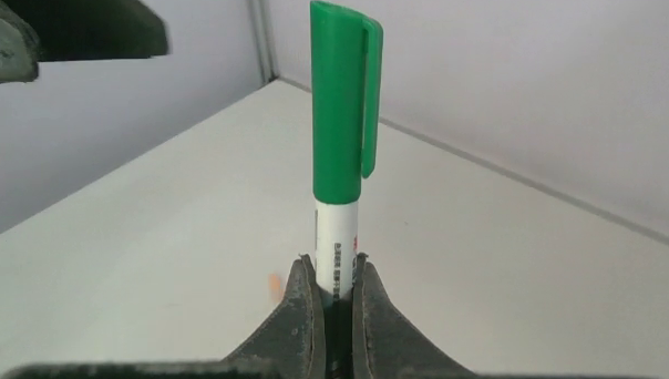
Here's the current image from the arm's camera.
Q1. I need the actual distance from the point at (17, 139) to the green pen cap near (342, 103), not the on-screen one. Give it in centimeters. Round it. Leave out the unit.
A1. 79

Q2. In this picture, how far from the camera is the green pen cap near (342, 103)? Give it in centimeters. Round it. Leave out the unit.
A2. 10

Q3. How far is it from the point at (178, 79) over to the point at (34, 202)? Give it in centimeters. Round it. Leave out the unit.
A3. 32

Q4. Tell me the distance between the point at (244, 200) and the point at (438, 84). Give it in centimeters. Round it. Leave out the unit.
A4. 35

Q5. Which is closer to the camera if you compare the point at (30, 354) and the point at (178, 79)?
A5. point at (30, 354)

